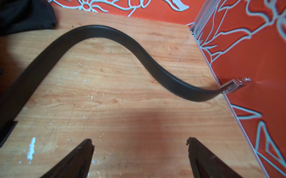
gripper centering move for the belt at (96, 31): left 5.1 inches / up 3.7 inches
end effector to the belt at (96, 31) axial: 10.1 inches
